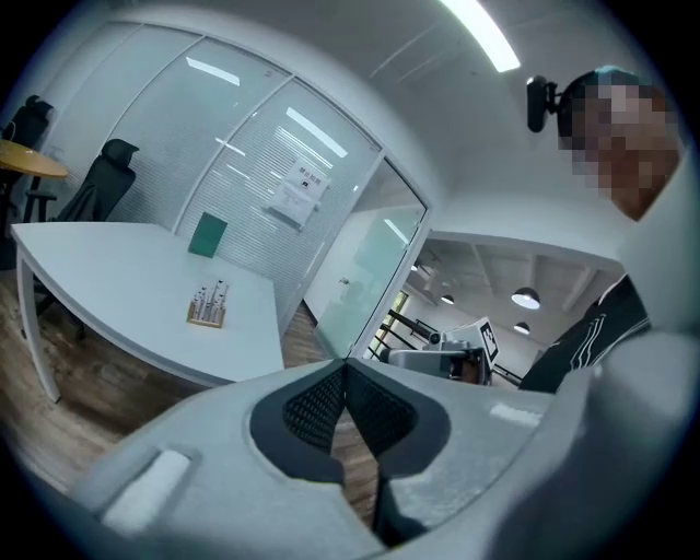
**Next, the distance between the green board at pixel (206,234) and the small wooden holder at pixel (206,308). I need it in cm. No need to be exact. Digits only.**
71

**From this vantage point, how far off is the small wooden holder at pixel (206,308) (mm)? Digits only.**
382

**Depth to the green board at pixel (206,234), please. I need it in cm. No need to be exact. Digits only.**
80

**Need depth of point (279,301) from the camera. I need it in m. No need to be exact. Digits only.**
1.35

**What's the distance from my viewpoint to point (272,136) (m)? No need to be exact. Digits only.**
0.99

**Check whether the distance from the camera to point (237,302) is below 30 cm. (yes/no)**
No

